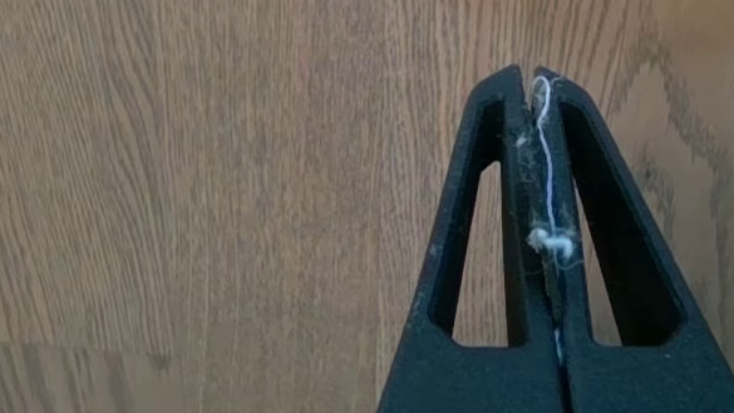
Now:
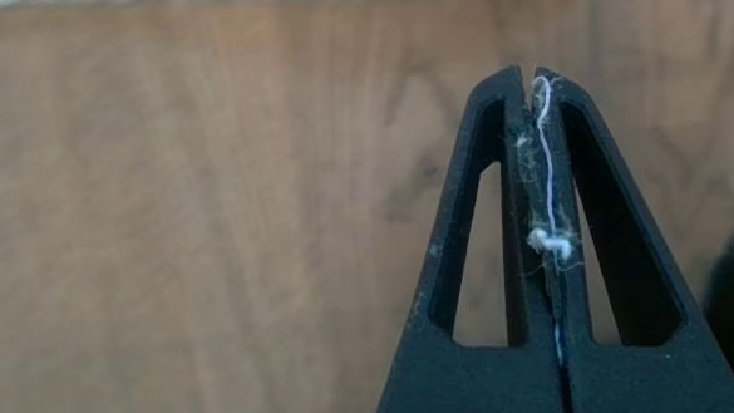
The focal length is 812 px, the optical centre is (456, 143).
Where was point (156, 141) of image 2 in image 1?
[388, 90]
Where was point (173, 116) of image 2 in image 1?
[410, 66]
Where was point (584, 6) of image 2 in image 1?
out of view
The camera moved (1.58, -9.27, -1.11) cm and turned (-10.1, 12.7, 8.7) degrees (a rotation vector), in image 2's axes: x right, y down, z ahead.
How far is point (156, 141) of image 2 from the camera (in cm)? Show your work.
Match in image 1: (388, 90)
Lens distortion: small
Corrected for the turn = (388, 90) rotated by (10.1, -12.7, -8.7) degrees = (177, -37)
Disparity in y = -37 − 141 = -178 px
Pixels from centre = -37 − 143 = -180 px
Depth = (focal length × move down − pixels from centre × move ahead) ÷ disparity = (812 × (-9.27) − (-180) × (-1.11)) ÷ (-178) = (-7527.24 − 199.8) ÷ (-178) = -7727.04 ÷ (-178) = 43.4 cm
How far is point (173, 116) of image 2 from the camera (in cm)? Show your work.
Match in image 1: (410, 66)
Lens distortion: small
Corrected for the turn = (410, 66) rotated by (10.1, -12.7, -8.7) degrees = (196, -66)
Disparity in y = -66 − 116 = -182 px
Pixels from centre = -66 − 143 = -209 px
Depth = (focal length × move down − pixels from centre × move ahead) ÷ disparity = (812 × (-9.27) − (-209) × (-1.11)) ÷ (-182) = (-7527.24 − 231.99) ÷ (-182) = -7759.23 ÷ (-182) = 42.6 cm
